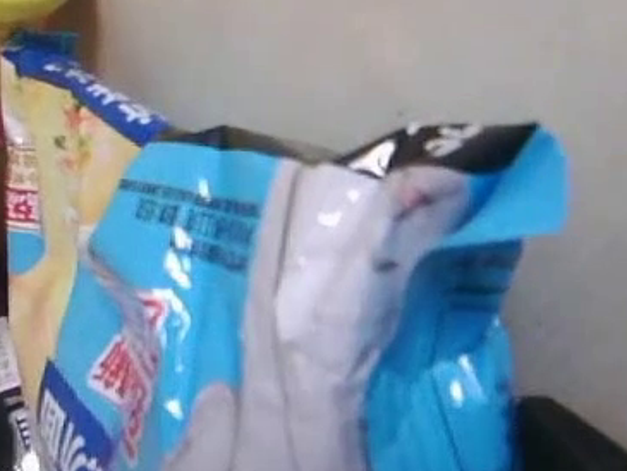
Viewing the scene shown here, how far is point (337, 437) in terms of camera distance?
0.087 m

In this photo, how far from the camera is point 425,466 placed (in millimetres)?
89

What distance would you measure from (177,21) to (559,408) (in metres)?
0.109

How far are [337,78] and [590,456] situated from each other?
71 millimetres

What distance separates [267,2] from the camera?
14.9cm

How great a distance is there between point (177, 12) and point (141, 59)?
2.1 centimetres

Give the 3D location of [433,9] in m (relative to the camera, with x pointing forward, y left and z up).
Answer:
(0.120, -0.017, 0.032)

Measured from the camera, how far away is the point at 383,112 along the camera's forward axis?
132mm

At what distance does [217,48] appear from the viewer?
6.50 inches

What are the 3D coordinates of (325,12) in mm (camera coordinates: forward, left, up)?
(138, -2, 36)

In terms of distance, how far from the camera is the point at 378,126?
134mm

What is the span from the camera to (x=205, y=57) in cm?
16.9

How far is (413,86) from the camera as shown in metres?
0.127

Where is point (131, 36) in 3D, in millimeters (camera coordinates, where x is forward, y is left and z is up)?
(192, 42, 46)

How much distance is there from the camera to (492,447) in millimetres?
92
